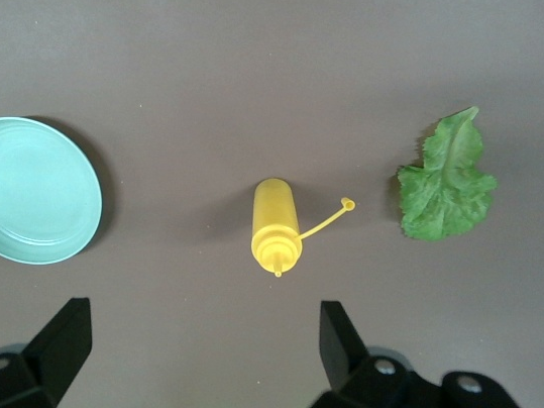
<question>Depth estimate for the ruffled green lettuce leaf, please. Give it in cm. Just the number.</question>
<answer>46.6</answer>
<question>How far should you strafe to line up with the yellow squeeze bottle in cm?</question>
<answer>right: 5.1</answer>
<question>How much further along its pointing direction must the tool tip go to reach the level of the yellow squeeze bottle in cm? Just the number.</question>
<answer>20.3</answer>
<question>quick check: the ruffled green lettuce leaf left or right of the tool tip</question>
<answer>right</answer>
